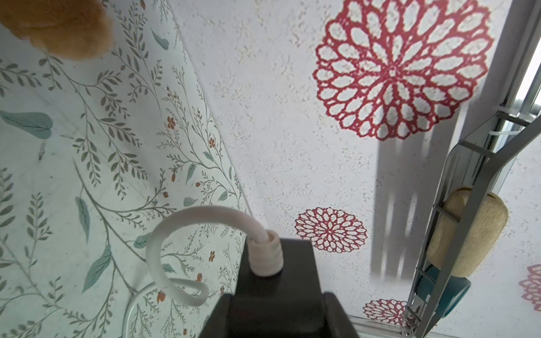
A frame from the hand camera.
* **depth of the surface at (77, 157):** 215 millimetres
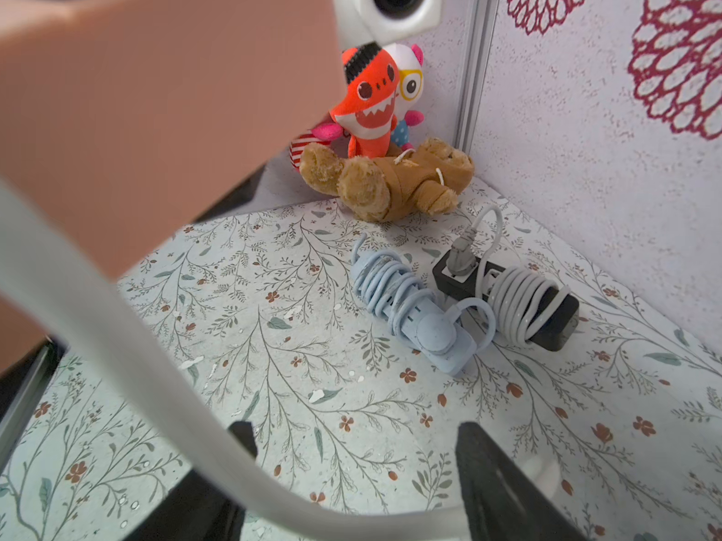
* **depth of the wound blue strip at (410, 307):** 342 millimetres
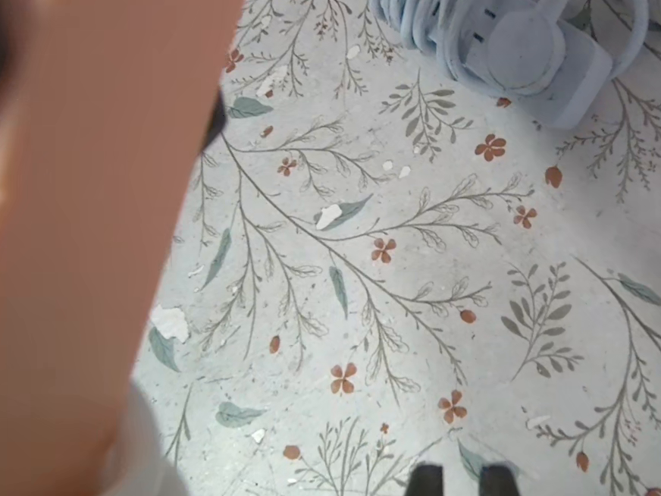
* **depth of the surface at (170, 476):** 86 millimetres
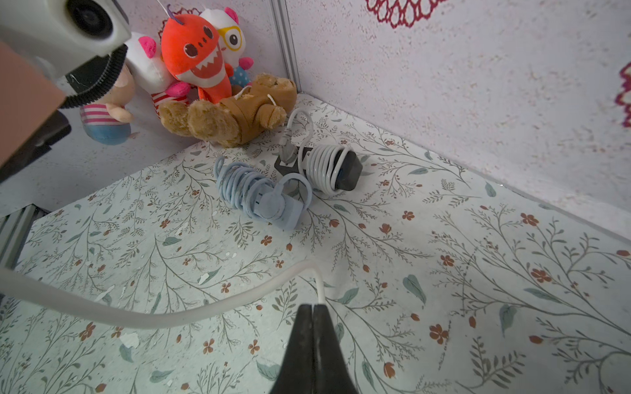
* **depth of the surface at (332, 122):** 538 millimetres
